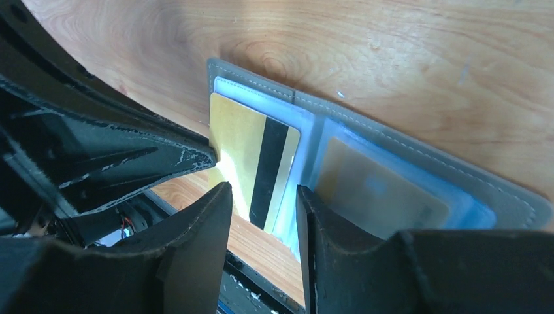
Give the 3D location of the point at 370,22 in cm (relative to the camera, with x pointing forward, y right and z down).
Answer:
(10.4, 3.6, -4.9)

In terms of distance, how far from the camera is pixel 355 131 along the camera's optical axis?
0.119m

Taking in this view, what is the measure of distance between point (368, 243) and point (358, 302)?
0.086 feet

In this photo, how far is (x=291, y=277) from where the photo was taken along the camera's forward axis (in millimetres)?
200

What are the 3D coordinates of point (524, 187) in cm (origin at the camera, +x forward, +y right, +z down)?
(9.1, 8.2, 1.0)

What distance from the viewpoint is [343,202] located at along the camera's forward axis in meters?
0.129

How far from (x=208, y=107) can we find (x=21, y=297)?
0.168 m

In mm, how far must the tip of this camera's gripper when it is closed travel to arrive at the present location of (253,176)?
20

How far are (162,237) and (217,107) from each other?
0.092 metres

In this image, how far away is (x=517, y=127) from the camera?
87 mm

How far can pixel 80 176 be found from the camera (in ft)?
0.470

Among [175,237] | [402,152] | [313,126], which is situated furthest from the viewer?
[313,126]

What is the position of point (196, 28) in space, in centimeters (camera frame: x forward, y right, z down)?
(17.0, -4.7, -7.7)

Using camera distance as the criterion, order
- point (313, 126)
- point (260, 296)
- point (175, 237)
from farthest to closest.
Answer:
point (260, 296) → point (313, 126) → point (175, 237)

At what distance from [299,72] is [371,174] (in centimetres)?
5.7

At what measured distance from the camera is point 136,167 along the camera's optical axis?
15.9cm

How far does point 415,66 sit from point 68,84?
0.152 metres

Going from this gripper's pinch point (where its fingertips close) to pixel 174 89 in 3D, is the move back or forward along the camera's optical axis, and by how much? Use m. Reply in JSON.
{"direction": "forward", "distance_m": 0.062}

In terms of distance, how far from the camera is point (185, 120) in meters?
0.217

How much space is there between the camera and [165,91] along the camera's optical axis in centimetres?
22.2

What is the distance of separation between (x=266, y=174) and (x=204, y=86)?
0.075 meters

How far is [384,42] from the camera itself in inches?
4.06

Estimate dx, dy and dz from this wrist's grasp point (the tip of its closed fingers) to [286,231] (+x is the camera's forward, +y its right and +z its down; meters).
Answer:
(0.025, 0.014, 0.030)

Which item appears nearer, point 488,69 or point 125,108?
point 488,69

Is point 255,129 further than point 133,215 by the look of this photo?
No

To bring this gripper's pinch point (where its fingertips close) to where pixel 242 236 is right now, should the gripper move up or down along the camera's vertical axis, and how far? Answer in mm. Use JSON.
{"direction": "down", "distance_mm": 47}

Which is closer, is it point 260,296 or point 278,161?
point 278,161
